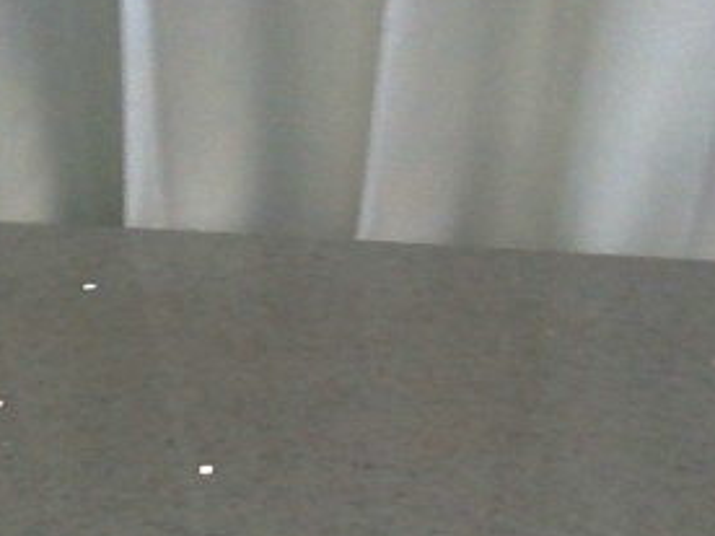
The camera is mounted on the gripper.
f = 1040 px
I'd like the distance from the camera to the point at [299, 400].
1. 523mm
2. 1218mm
3. 343mm
4. 798mm
1
How far is the point at [555, 22] to the point at [299, 400]?
1. 415mm
2. 273mm
2
Depth of the point at [418, 216] from the viewer?
1. 473mm
2. 675mm
2
The point at [255, 322] — depth?
1. 173mm
2. 596mm
3. 1104mm
4. 321mm
2
Please determine how far apart the point at [136, 306] and the point at [418, 216] are.
1. 121mm
2. 190mm
3. 77mm
2
What's the z-distance of the point at [136, 306] from the camera?
1. 406mm
2. 917mm
3. 1378mm
4. 611mm
4
